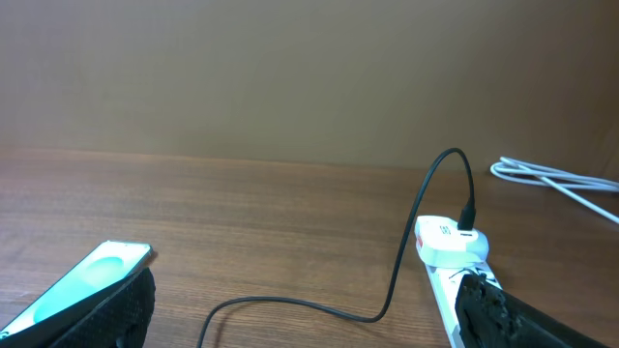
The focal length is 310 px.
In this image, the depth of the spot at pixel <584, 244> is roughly 424 millimeters.
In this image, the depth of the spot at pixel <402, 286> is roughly 346 millimeters.
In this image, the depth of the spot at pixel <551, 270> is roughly 375 millimeters.
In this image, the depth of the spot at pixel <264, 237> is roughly 419 millimeters.
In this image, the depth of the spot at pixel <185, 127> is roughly 637 millimeters.
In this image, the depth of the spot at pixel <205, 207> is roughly 483 millimeters.
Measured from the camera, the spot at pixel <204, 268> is 365 millimeters away.
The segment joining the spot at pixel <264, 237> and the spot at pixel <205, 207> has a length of 123 millimeters.
